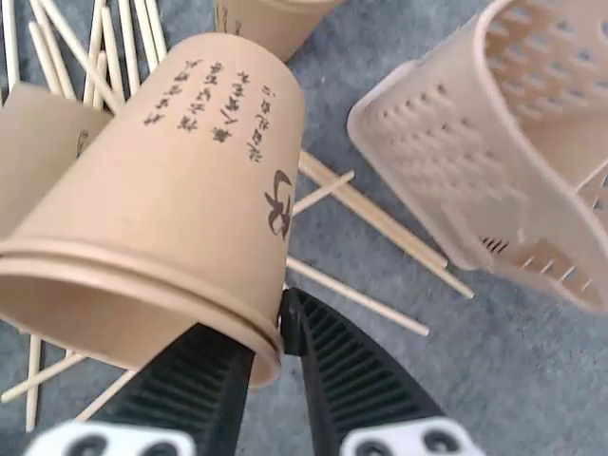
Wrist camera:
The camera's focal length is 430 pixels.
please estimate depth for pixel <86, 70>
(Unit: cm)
24.5cm from the camera.
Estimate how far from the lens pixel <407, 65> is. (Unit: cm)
Around 28.3cm.
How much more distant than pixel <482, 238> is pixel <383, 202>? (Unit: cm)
5.4cm behind.
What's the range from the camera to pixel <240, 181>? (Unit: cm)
About 10.4cm.
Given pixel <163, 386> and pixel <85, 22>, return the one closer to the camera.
That's pixel <163, 386>.
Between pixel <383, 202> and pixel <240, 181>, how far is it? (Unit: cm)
About 19.9cm apart.
